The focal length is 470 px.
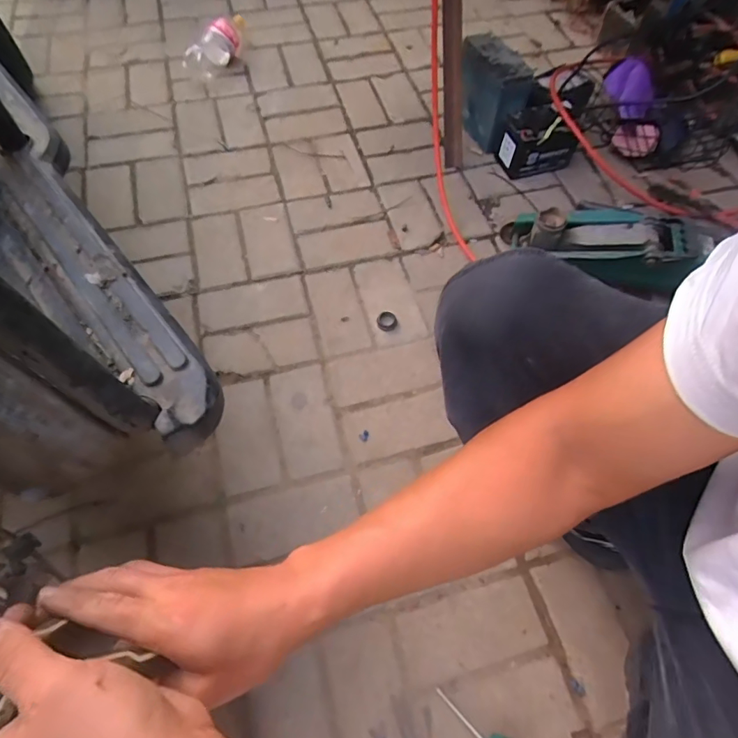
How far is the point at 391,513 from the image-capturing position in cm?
32.9

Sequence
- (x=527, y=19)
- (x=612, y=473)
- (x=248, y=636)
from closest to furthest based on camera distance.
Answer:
(x=248, y=636) → (x=612, y=473) → (x=527, y=19)

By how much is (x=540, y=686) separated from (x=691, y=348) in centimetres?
54.9

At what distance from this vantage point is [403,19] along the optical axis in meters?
1.283

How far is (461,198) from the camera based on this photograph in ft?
3.301

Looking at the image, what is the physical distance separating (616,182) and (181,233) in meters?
0.924

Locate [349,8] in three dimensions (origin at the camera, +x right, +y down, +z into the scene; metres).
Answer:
(-0.056, -1.016, 1.335)

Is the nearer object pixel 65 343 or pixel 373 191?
pixel 65 343

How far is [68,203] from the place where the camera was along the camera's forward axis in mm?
623

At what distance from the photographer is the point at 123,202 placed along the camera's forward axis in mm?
992

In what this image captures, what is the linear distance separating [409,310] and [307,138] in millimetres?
552

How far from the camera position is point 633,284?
0.819m

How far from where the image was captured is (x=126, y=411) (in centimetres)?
41.3

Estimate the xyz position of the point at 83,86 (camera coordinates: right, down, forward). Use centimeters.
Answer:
(-71.3, -70.6, 118.5)

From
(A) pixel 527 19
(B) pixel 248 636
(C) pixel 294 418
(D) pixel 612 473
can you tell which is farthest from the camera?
(A) pixel 527 19

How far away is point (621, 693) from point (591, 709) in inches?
1.72

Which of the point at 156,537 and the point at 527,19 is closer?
the point at 156,537

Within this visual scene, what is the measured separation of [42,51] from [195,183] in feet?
2.224

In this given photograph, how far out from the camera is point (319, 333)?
2.803ft

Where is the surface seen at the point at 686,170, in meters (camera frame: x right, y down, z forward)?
(0.667, -0.417, 0.996)

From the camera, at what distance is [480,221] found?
98.1 centimetres

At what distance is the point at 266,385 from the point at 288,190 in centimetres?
46.6

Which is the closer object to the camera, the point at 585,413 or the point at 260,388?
the point at 585,413
